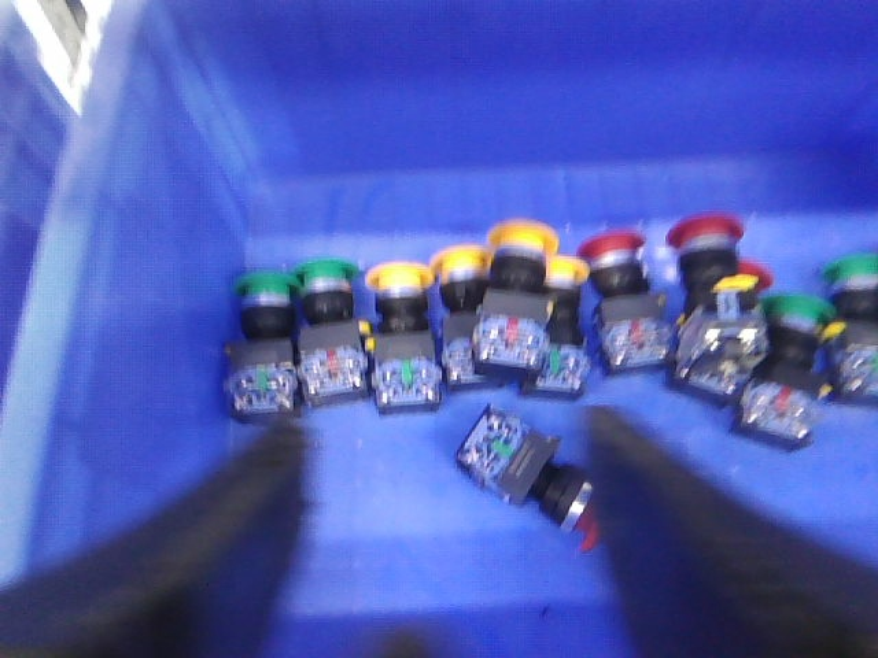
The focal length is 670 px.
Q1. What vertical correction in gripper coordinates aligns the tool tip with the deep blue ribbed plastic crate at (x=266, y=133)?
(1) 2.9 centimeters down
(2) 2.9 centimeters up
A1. 2

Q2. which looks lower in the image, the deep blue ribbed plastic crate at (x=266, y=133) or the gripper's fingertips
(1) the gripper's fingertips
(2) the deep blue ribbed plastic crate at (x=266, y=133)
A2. 1

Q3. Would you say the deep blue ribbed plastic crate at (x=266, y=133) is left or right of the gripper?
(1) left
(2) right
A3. 1

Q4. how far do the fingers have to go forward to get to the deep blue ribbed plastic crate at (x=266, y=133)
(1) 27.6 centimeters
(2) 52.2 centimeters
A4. 1

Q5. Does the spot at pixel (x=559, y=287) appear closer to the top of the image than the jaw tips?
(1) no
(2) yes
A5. 2

